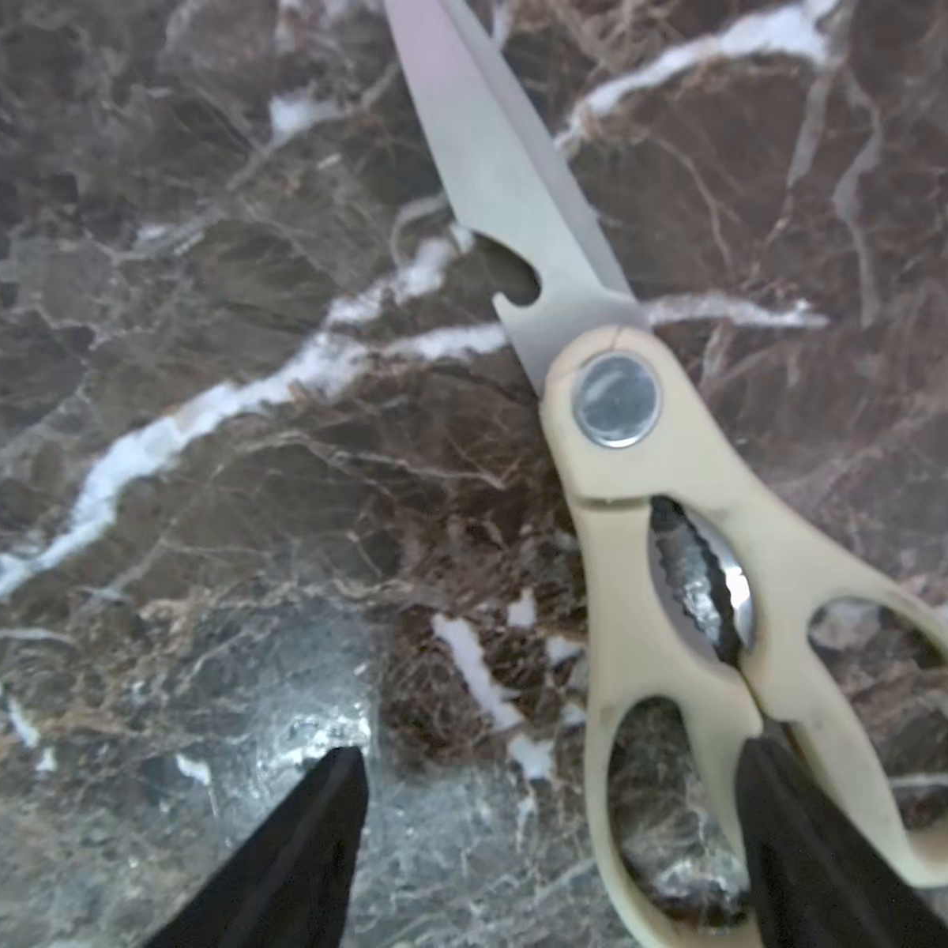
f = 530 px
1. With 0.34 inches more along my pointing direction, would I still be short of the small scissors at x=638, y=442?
yes
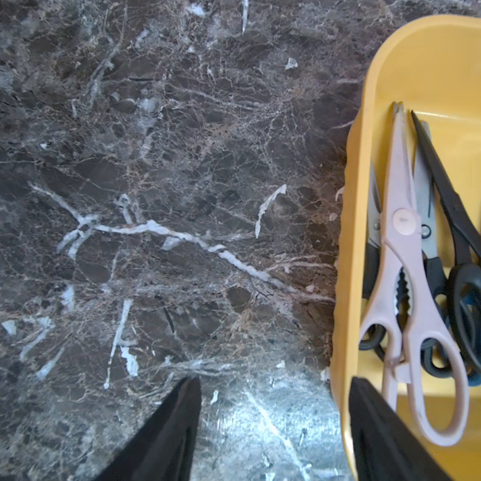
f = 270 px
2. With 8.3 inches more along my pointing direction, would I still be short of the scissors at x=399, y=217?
no
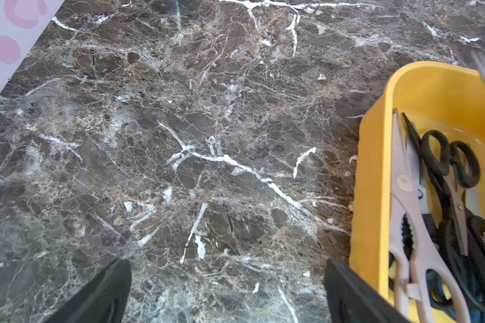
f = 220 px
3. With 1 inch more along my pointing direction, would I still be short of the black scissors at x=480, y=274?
yes
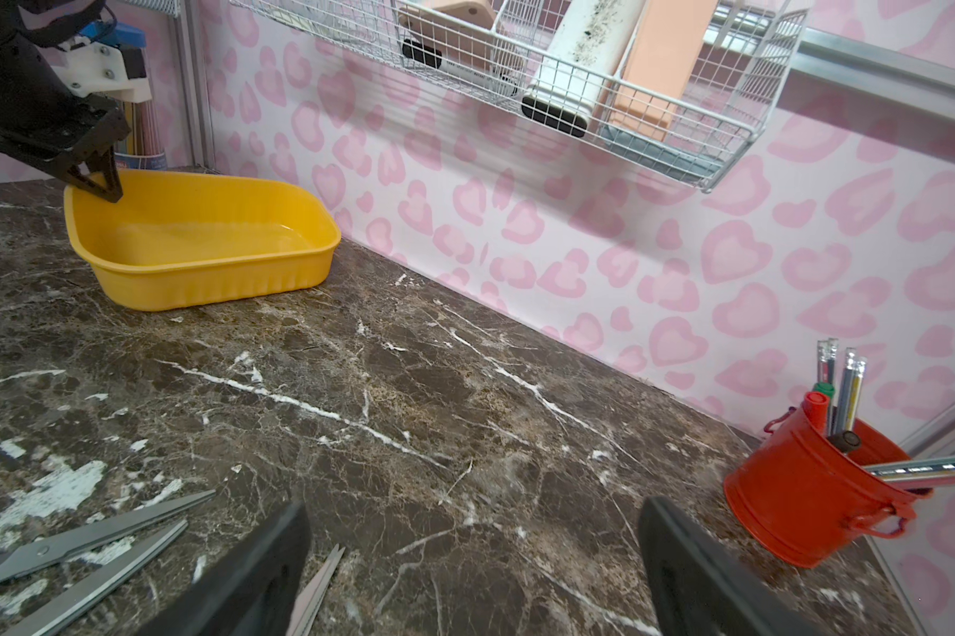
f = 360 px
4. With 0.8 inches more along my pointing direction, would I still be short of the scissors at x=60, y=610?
yes
